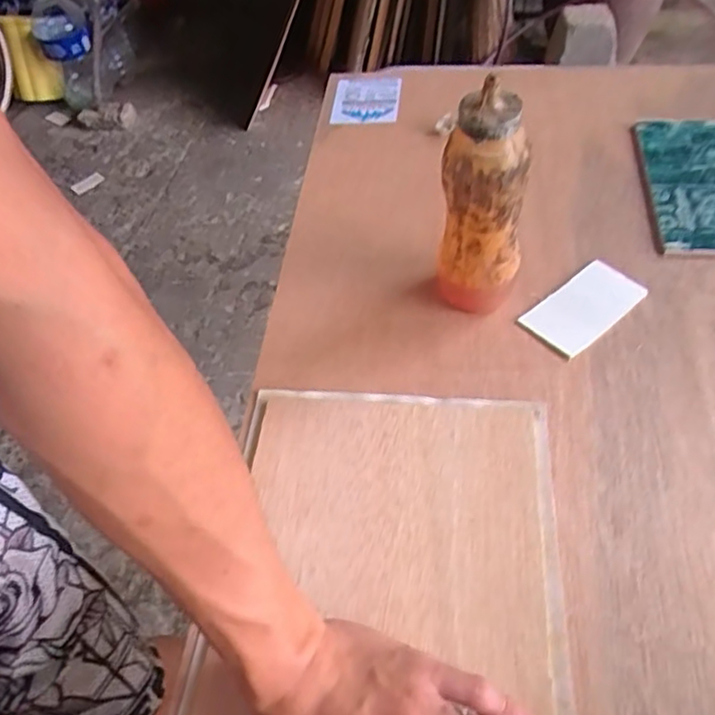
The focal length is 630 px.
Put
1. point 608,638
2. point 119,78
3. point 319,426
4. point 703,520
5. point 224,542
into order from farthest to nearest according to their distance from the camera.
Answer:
point 119,78
point 319,426
point 703,520
point 608,638
point 224,542

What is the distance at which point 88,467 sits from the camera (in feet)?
0.69

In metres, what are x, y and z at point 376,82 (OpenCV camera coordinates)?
(0.023, -0.324, 0.743)

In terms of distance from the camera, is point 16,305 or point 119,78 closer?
point 16,305

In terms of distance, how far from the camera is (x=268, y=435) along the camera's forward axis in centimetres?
45.7

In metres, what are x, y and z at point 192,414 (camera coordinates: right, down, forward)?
(-0.059, 0.020, 0.228)

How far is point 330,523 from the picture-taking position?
0.40 m

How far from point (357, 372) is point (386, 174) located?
0.25 metres

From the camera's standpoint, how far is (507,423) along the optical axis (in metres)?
0.44

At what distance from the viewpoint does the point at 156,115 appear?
229.4 centimetres

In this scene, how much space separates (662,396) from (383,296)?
22.5 centimetres

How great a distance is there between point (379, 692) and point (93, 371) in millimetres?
218

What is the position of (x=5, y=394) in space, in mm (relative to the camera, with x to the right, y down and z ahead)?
(-109, 11, 195)

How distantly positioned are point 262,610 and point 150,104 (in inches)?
93.97

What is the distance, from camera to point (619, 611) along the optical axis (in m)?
0.36

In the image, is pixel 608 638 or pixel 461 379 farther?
pixel 461 379

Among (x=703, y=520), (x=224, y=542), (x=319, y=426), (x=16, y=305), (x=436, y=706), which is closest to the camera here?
(x=16, y=305)

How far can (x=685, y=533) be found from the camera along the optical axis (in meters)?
0.38

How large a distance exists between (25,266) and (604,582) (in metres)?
0.34

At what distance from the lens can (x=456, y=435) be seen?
432 millimetres

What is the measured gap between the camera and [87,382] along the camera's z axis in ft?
0.63

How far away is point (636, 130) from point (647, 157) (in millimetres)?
41

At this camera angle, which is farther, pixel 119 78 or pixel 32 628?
pixel 119 78
